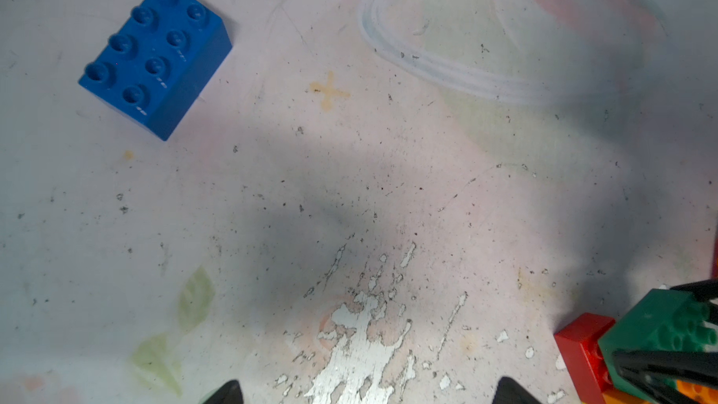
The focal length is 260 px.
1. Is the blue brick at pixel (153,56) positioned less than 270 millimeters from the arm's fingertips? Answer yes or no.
Yes.
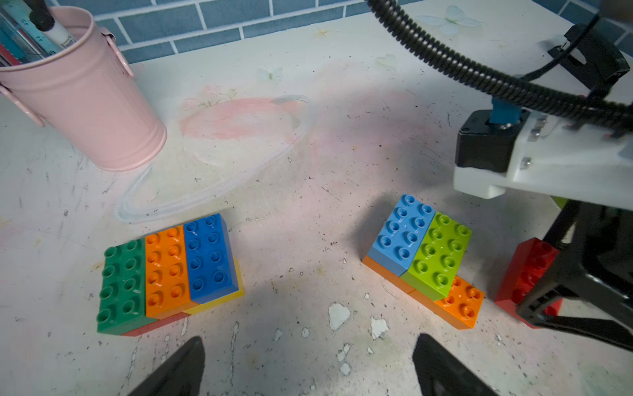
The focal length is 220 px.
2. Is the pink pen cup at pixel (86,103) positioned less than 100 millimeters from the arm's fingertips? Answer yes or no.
No.
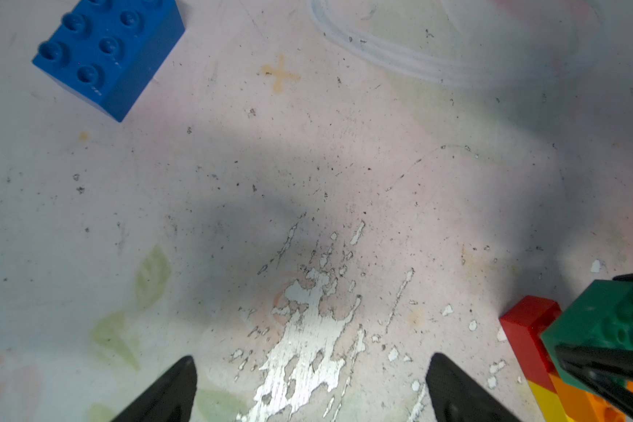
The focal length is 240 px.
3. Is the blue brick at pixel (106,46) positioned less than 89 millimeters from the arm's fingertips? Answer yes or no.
No.
